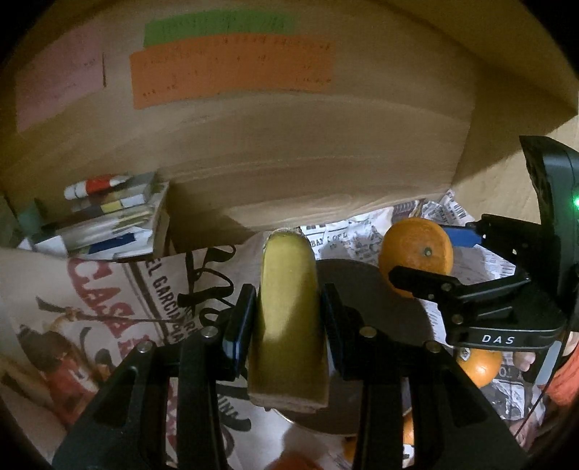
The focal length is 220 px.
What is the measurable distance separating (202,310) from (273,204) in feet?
0.51

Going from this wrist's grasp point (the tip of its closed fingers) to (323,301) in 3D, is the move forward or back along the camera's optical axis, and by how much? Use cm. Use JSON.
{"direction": "back", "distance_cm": 2.1}

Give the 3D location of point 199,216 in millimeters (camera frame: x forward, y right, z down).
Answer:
(254, -109, -20)

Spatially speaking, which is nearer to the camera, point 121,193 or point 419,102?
point 121,193

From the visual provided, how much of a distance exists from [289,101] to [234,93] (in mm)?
58

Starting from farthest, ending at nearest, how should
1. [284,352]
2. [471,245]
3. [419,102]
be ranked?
[419,102], [471,245], [284,352]

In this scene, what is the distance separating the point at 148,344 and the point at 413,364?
0.10 meters

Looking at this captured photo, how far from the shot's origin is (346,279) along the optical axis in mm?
250

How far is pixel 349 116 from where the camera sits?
0.761 feet

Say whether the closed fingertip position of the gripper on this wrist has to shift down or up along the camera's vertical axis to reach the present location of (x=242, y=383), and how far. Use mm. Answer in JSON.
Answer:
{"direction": "down", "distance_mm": 103}

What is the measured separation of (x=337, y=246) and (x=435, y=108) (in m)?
0.28

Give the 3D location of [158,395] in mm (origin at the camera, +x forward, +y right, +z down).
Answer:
(50, -44, 55)

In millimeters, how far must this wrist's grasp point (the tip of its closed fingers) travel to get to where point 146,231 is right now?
110

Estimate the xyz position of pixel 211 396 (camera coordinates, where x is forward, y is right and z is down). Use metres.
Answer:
(0.050, -0.023, 0.049)

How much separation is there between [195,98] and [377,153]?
239 mm

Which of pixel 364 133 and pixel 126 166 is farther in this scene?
pixel 364 133

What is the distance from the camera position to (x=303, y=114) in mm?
216

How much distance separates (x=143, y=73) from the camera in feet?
0.43

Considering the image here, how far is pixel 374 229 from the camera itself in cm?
35.3

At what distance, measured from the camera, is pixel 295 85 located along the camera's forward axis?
0.19 m

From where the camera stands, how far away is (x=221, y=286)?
9.46 inches

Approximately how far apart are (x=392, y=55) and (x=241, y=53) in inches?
7.10

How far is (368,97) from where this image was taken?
0.22 m

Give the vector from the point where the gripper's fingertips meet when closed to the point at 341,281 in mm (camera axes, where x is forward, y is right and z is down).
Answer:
(118, 60, 22)

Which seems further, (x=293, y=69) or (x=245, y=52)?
(x=293, y=69)

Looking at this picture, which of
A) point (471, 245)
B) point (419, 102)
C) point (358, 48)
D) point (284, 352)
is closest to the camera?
point (284, 352)

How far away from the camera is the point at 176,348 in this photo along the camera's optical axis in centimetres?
7.0
